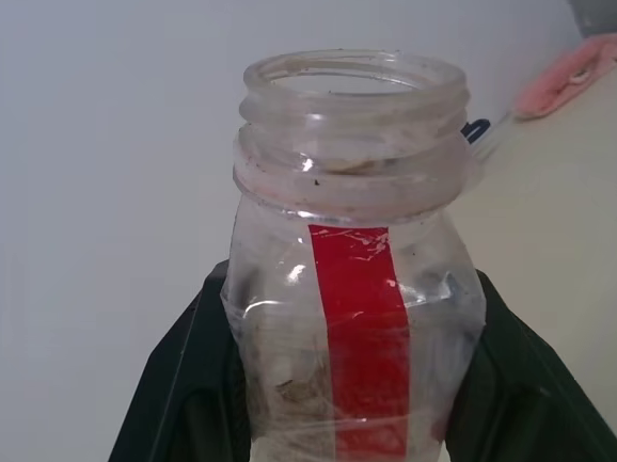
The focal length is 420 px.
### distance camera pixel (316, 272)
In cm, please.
6.5 cm.

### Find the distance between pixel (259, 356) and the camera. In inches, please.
2.5 in.

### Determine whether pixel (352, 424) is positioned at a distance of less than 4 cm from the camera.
No.

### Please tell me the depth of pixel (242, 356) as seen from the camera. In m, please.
0.065 m.

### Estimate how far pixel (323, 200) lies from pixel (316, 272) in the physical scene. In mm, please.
11 mm.

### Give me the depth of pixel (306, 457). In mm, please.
71 mm.

